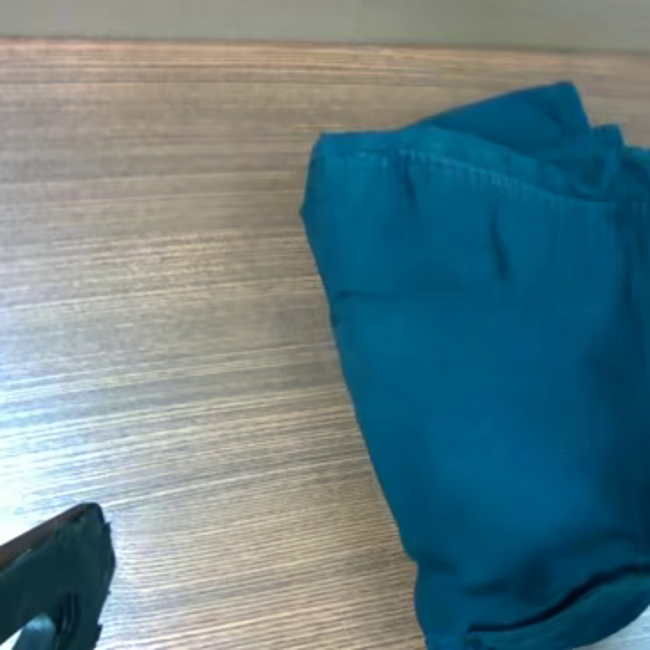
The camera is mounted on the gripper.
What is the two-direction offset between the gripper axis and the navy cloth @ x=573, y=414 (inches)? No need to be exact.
Right by 4 inches and down by 5 inches.
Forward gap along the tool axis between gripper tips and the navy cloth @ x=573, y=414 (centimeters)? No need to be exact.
20 centimeters.
